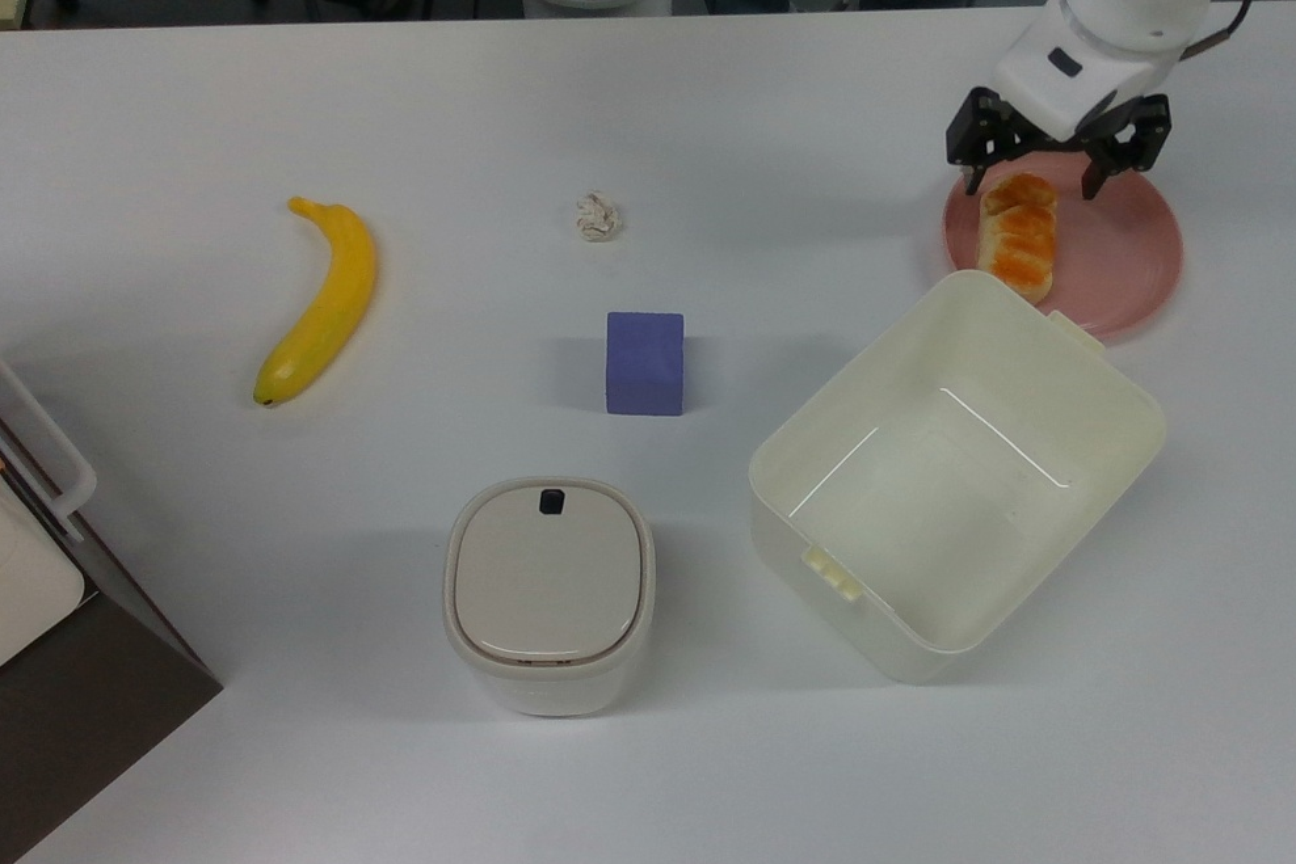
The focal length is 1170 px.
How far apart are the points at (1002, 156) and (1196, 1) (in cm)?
19.7
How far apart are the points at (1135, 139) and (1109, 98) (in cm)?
16.6
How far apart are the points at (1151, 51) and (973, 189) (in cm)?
21.6
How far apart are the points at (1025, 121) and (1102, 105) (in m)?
0.100
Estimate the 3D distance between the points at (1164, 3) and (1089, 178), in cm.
24.8
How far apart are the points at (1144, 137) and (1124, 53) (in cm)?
14.3
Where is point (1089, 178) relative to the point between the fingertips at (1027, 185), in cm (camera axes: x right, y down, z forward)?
4.4, -0.2, -1.3
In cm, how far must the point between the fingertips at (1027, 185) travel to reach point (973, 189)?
4.7
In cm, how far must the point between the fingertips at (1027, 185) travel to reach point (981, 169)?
5.9
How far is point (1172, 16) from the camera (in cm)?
68.2
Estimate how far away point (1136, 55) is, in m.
0.709
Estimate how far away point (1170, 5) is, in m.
0.673
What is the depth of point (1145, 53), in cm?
70.7
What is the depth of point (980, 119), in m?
0.825
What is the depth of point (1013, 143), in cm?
85.0
